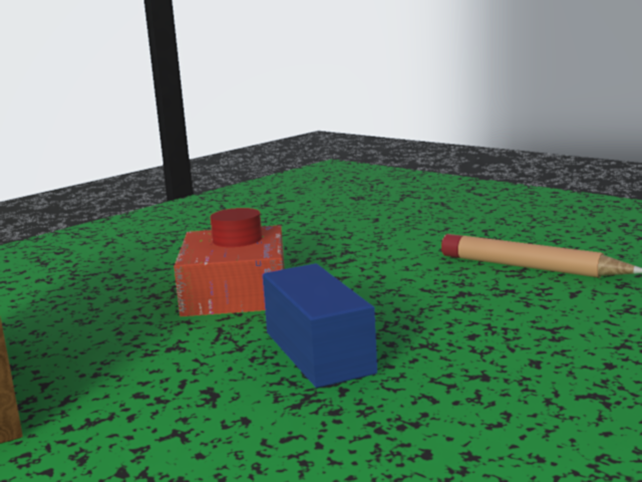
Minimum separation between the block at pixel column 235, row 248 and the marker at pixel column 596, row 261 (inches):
4
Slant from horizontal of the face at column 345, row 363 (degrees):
90
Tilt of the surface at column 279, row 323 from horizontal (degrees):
90
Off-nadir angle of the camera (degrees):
73
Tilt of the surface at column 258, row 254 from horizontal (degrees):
1
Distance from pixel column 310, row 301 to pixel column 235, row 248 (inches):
5
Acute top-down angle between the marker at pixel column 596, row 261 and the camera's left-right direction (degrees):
35
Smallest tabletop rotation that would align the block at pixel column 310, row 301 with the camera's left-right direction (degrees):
68
